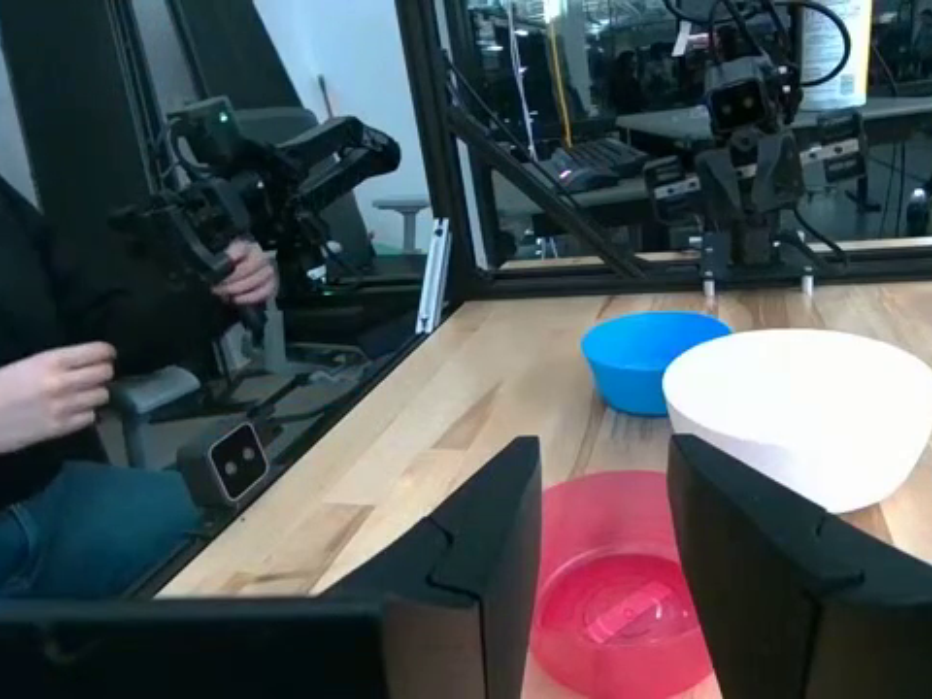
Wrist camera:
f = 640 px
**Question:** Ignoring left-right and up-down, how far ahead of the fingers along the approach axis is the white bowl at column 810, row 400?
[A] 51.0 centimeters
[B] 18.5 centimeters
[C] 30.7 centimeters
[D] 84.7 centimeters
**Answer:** C

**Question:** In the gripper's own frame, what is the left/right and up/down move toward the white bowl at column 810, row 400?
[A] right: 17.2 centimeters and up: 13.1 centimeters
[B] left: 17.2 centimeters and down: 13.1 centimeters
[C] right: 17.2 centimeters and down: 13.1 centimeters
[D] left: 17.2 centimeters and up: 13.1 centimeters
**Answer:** C

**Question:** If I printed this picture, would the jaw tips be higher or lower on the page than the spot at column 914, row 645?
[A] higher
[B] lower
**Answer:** A

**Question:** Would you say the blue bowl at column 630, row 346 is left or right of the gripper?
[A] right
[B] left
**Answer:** A

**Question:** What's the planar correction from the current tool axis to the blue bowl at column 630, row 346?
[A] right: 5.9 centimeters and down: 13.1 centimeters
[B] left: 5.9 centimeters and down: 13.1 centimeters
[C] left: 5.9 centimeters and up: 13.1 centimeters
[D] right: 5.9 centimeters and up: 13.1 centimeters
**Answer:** A

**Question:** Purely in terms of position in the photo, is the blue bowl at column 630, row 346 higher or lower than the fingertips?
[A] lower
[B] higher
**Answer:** B

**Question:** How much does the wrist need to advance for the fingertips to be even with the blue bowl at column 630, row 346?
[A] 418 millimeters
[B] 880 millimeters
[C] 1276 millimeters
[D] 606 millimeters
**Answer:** A

